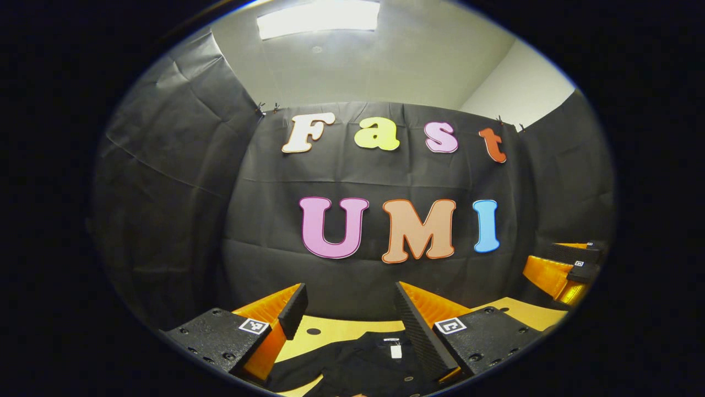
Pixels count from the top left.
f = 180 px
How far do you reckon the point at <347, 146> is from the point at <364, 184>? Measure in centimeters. 25.5
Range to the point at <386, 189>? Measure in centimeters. 74.4
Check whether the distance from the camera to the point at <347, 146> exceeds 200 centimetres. No
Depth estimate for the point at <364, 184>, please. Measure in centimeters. 76.8
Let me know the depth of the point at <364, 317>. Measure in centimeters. 59.8
